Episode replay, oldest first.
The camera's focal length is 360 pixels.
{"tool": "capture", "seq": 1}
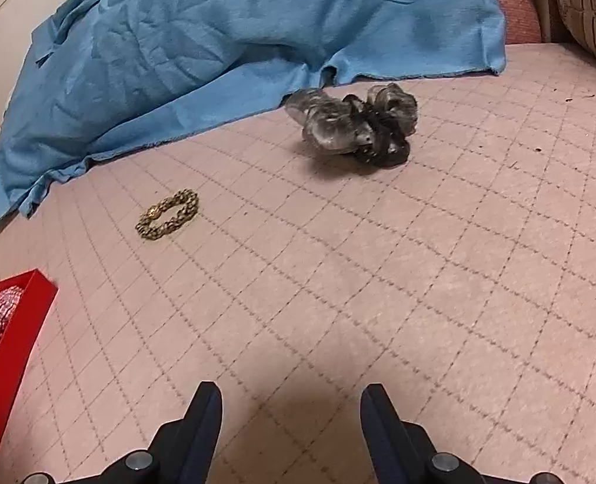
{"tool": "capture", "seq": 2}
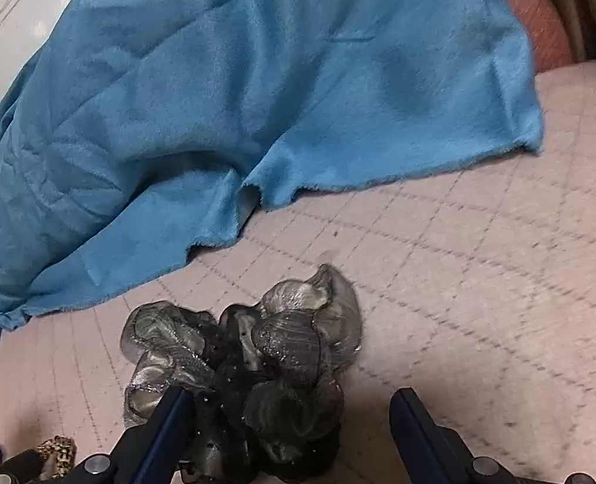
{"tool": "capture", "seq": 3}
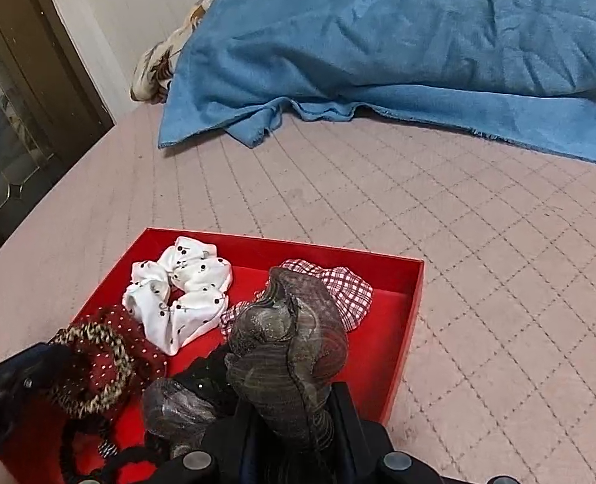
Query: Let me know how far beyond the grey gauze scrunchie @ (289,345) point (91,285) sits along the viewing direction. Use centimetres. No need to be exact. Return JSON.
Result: {"result_cm": 23}
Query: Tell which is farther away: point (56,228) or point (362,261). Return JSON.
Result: {"result": "point (56,228)"}
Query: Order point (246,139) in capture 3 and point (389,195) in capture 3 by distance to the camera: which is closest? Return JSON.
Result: {"result": "point (389,195) in capture 3"}
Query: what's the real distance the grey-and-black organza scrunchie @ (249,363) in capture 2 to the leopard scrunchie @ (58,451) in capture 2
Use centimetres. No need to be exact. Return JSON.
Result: {"result_cm": 19}
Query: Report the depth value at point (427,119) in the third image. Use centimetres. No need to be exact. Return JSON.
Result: {"result_cm": 40}
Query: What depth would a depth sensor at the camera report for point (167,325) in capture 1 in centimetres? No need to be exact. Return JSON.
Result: {"result_cm": 24}
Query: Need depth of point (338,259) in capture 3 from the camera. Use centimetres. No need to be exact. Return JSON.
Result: {"result_cm": 24}
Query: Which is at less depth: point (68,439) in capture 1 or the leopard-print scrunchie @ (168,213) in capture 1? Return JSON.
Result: {"result": "point (68,439) in capture 1"}
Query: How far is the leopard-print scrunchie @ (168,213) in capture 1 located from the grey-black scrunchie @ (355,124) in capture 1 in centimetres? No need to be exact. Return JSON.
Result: {"result_cm": 19}
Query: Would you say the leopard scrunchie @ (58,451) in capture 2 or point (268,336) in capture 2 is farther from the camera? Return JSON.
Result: {"result": "leopard scrunchie @ (58,451) in capture 2"}
